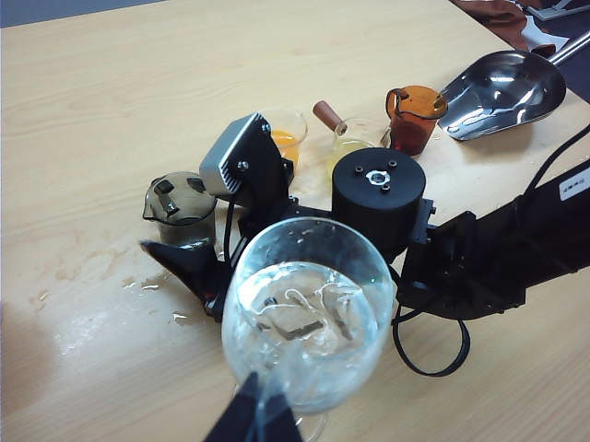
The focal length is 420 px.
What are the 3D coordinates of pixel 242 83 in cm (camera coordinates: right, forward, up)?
(-7.9, 55.2, 18.3)

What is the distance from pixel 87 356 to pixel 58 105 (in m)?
0.310

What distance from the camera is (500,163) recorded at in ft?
1.705

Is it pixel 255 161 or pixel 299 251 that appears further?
pixel 255 161

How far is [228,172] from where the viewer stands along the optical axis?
26.7cm

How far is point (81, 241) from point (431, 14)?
0.659 meters

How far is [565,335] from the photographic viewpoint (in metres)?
0.390

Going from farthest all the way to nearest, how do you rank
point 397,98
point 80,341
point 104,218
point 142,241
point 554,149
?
point 554,149
point 397,98
point 104,218
point 142,241
point 80,341

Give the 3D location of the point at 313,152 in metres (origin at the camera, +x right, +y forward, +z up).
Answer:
(0.013, 0.494, 0.083)

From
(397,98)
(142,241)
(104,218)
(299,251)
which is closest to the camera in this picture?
(299,251)

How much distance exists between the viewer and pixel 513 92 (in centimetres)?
56.5

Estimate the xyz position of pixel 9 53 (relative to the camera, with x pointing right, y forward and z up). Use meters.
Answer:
(-0.373, 0.531, 0.215)

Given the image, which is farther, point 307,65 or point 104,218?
point 307,65

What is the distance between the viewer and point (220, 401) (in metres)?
0.322

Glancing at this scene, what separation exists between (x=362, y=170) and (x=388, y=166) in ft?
0.058

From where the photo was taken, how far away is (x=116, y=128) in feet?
1.566

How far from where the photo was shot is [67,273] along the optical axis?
368mm

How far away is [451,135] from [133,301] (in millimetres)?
417

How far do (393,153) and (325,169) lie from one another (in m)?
0.202

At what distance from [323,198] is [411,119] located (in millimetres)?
133

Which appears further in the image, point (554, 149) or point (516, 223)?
point (554, 149)

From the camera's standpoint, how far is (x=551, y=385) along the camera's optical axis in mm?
361

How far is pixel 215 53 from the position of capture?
583 mm
